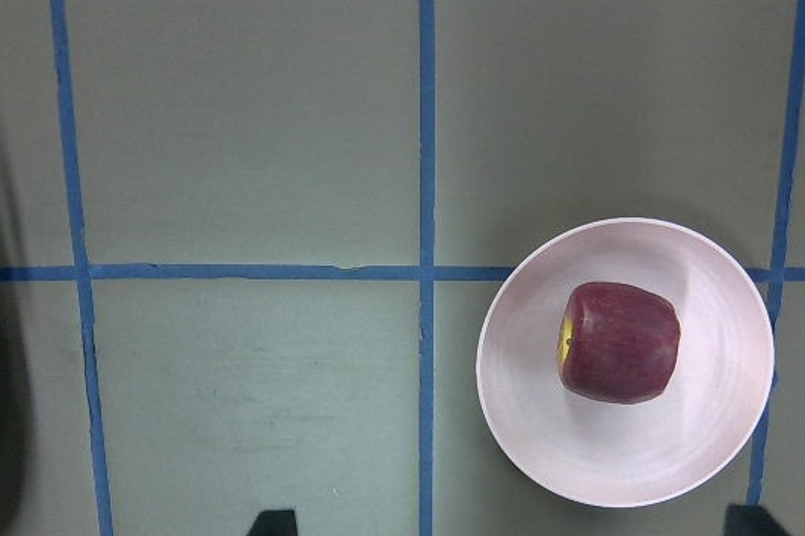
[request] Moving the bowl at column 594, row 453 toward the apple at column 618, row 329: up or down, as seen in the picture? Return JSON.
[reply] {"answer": "up"}
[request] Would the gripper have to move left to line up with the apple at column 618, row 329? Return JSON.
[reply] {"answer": false}
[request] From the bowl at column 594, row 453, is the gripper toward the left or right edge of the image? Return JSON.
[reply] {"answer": "left"}
